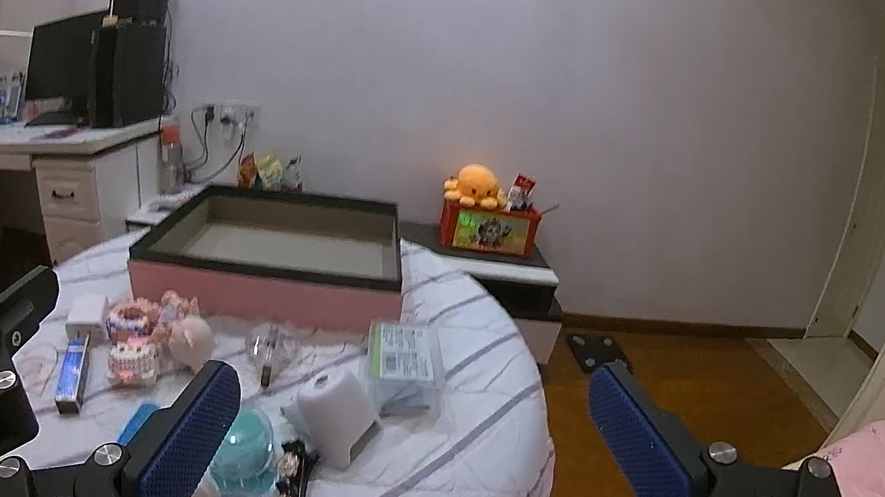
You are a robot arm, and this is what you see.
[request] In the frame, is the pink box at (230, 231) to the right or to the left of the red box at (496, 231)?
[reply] left
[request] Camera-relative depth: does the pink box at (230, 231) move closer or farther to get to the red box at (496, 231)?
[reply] farther
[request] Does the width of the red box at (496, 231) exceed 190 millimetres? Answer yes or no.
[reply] no
